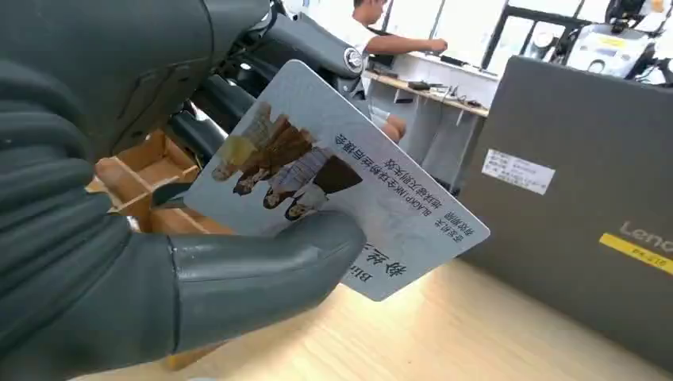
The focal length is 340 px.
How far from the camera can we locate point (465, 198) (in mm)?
397

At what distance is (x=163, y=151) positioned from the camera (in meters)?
0.337
